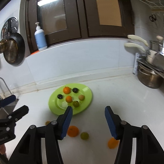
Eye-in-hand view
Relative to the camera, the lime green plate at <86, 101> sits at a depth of thirteen inches.
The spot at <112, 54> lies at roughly sixteen inches from the camera.
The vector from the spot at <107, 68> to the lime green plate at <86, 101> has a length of ten inches.
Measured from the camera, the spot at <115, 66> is eighteen inches away.
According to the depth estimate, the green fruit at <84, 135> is eight inches from the camera.
